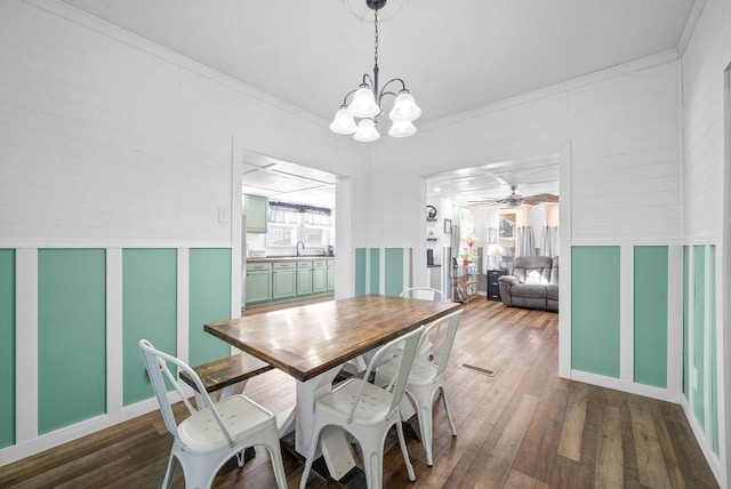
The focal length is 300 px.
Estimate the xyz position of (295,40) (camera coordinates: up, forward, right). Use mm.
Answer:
(1445, 2146, -498)

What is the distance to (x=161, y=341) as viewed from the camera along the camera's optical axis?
87.7 inches

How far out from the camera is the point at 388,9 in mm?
1831

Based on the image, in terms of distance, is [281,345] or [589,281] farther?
[589,281]

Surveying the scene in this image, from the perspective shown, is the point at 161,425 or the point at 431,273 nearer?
the point at 161,425

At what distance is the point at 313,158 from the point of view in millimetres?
3357

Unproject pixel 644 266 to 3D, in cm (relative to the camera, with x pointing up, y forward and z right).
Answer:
(-17, 236, 217)

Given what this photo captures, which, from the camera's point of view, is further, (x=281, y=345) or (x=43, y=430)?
(x=43, y=430)

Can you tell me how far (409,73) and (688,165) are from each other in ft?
6.92

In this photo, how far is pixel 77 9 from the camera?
1872 mm

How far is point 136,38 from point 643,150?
3819 millimetres

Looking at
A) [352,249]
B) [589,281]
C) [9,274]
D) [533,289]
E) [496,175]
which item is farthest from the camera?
[533,289]

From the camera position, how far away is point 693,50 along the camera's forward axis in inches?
76.0

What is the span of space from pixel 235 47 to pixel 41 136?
4.36 ft

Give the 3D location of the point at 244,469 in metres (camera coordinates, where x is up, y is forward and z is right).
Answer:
(-1.19, 1.60, -0.64)

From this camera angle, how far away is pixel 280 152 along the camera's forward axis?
3.03 m

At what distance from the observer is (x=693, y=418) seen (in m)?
1.91

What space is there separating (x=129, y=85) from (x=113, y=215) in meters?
0.91

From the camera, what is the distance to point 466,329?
13.9 feet

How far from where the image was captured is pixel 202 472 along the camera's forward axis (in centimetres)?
113

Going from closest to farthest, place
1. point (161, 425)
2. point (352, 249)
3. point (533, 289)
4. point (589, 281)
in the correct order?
point (161, 425) → point (589, 281) → point (352, 249) → point (533, 289)

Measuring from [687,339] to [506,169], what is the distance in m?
2.48

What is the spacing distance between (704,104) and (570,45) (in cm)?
90
